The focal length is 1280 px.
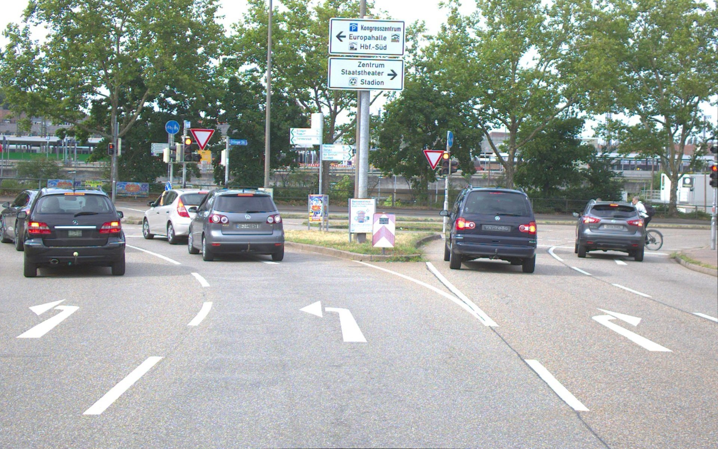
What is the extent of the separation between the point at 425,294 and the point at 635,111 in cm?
5717

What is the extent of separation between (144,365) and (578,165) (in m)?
69.1

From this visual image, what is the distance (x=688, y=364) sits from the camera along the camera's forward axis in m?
12.2

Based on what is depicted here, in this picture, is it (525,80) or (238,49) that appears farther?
(525,80)

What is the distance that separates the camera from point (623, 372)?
37.4 ft

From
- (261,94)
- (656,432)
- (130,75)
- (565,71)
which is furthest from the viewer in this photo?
(565,71)

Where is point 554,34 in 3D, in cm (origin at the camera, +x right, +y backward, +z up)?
(1127, -7314, 1048)

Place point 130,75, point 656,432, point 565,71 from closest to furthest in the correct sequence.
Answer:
1. point 656,432
2. point 130,75
3. point 565,71

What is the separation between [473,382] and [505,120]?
64.7 meters

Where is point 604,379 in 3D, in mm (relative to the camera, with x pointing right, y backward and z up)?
(2122, -10977, -1355)

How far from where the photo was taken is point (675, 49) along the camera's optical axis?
75974 mm

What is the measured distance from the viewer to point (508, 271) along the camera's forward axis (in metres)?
26.1

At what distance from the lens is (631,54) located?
7877 centimetres

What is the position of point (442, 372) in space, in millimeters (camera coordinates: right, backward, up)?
(739, -11028, -1304)

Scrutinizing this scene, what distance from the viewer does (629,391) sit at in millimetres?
10289

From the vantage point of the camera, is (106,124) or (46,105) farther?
(106,124)

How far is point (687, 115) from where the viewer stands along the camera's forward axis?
258 feet

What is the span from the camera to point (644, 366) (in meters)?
11.9

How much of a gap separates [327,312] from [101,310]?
282 cm

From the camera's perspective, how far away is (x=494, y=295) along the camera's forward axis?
19736 millimetres

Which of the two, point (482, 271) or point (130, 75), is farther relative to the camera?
point (130, 75)

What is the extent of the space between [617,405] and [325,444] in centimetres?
274

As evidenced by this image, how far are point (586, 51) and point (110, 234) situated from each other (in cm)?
5497
